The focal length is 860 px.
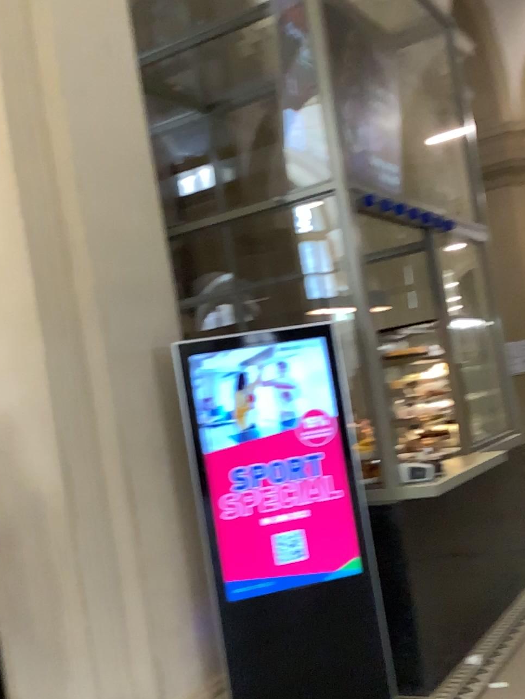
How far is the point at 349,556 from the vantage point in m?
3.89

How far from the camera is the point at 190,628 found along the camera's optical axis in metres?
3.78

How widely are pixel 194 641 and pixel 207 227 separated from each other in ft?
7.13

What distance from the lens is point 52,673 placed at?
366 cm

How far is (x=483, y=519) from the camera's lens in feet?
15.5

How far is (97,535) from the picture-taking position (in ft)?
12.1

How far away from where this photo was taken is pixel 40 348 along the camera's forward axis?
368cm

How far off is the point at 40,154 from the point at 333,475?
1897mm

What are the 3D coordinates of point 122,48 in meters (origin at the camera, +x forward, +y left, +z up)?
(4.14, 0.65, 1.41)

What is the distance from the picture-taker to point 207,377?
3.82 metres

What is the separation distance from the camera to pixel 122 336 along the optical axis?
12.6ft

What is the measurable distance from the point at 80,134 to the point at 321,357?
1441mm

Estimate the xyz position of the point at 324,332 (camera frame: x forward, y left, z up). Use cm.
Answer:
(399, -29, 8)

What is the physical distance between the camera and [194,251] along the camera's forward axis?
16.2 feet

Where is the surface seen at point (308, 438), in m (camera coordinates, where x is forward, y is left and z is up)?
(3.88, -0.21, -0.40)

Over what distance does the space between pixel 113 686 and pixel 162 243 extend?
1995 mm
